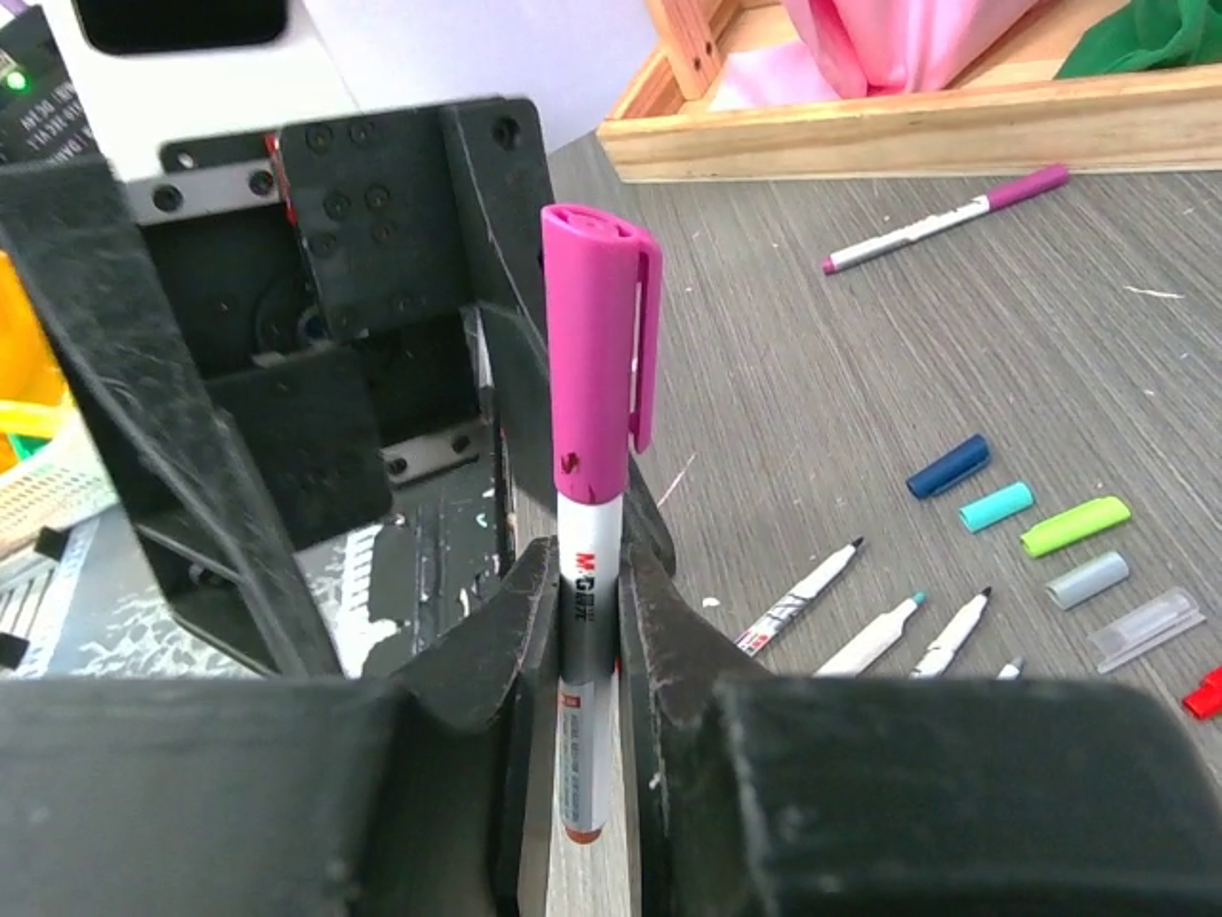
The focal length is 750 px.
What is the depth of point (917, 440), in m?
0.388
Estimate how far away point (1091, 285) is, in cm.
38.7
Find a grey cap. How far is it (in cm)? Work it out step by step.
Pixel: (1104, 572)
Opposite edges: (1052, 598), (1125, 562)
Size in pixels = √((1125 - 1052)² + (598 - 562)²) = 81 px
Actual size ≈ 3.3 cm
Distance = focal length × actual size / size in pixels = 750 × 3.3 / 81 = 30.6 cm
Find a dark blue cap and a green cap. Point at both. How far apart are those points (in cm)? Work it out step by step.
Dark blue cap: at (965, 459), depth ≈ 35.9 cm
Green cap: at (1100, 514), depth ≈ 31.8 cm
Offset in the image plane ≈ 4.6 cm
Depth offset = 35.9 - 31.8 = 4.1 cm
Distance = √(offset in the image plane² + depth offset²) = √(4.6² + 4.1²) = 6.2 cm
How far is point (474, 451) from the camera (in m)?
0.223
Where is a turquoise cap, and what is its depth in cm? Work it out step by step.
Pixel: (1007, 501)
Opposite edges: (963, 522), (1030, 491)
Size in pixels = √((1030 - 963)² + (522 - 491)²) = 74 px
Actual size ≈ 3.3 cm
Distance = focal length × actual size / size in pixels = 750 × 3.3 / 74 = 33.4 cm
